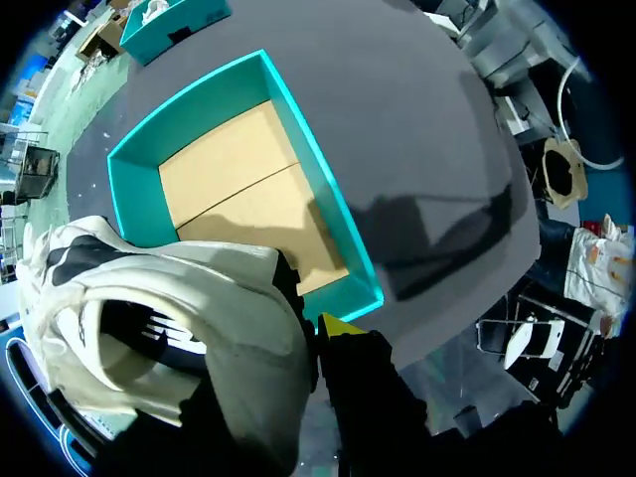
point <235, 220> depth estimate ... 13.8 inches
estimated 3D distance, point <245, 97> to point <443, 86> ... 17.8 inches
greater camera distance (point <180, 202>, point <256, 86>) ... Point <180, 202>
